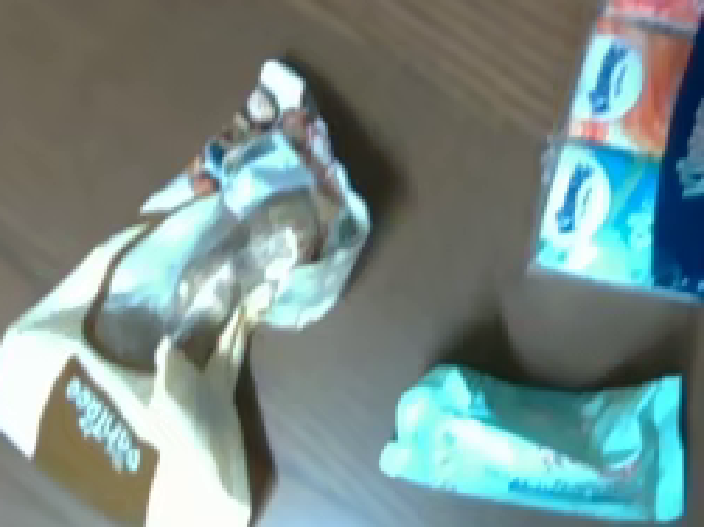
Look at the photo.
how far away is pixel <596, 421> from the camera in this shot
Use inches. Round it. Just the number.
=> 15
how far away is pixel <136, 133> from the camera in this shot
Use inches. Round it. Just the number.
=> 18
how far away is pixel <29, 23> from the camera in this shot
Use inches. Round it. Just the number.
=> 19
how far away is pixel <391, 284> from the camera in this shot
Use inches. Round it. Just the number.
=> 17
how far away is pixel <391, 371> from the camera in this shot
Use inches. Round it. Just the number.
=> 17
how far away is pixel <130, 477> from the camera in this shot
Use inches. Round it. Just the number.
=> 16
